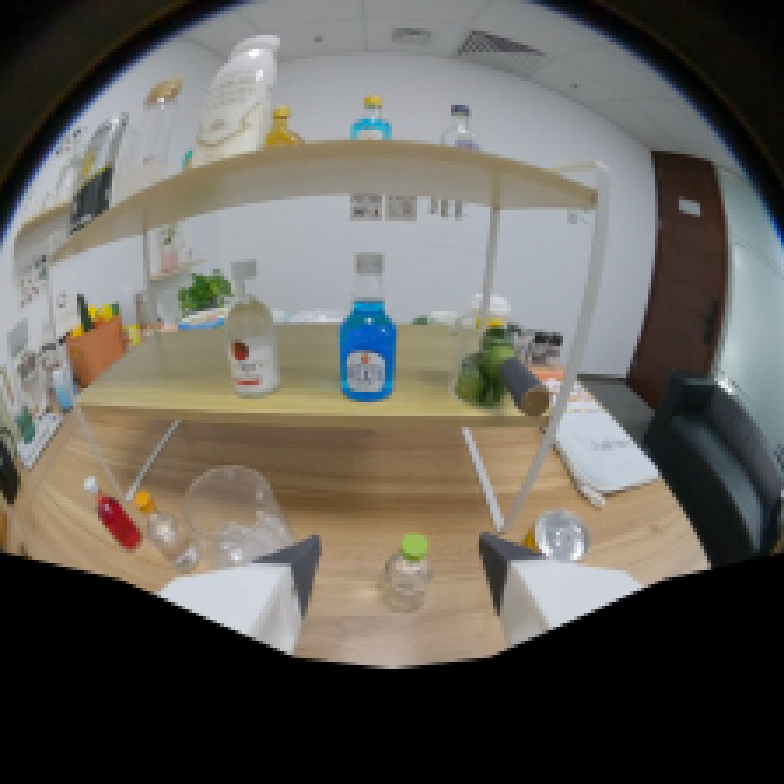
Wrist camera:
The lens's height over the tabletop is 276mm.
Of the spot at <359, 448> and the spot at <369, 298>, the spot at <369, 298> is higher.
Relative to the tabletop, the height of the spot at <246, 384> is 172mm.
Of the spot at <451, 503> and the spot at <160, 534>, the spot at <451, 503> is lower.
